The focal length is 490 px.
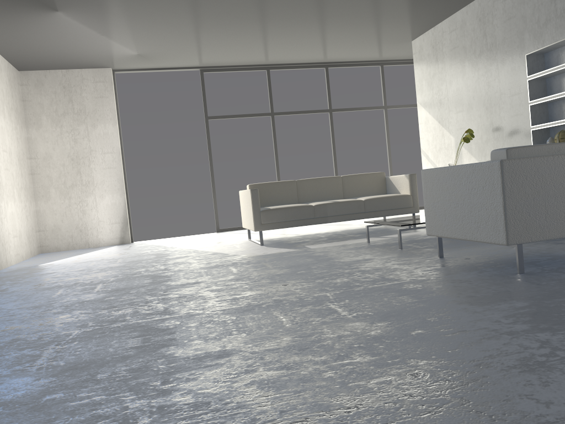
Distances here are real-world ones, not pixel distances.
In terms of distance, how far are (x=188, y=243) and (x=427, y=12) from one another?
13.3 feet

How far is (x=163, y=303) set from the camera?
2.64 meters

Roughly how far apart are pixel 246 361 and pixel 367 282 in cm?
121

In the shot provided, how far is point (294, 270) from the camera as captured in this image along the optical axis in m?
3.32

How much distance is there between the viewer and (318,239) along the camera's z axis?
508 centimetres

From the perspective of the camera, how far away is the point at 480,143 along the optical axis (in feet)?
18.9

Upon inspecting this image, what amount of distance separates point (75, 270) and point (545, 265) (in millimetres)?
3818

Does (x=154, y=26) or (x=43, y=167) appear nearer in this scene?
(x=154, y=26)

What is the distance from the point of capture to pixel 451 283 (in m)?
2.46

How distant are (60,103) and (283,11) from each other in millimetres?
3452

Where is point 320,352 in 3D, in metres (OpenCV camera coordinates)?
(0.13, 0.47, 1.62)

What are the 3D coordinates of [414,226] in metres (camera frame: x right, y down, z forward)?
(1.47, 0.16, 5.46)

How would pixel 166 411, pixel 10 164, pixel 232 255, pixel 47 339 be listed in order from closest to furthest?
pixel 166 411, pixel 47 339, pixel 232 255, pixel 10 164

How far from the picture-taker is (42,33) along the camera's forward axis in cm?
533

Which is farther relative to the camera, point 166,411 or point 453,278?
point 453,278

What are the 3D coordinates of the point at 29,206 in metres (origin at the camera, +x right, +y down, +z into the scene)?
(-3.34, -0.07, 6.45)

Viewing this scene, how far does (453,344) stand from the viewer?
61.9 inches

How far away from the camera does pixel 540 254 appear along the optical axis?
9.93 feet

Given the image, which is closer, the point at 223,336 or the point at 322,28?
the point at 223,336

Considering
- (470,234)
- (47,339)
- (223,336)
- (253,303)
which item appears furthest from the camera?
(470,234)

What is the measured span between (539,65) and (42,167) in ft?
20.4

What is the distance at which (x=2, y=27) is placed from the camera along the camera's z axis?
16.6 ft

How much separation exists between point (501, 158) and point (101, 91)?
584 centimetres
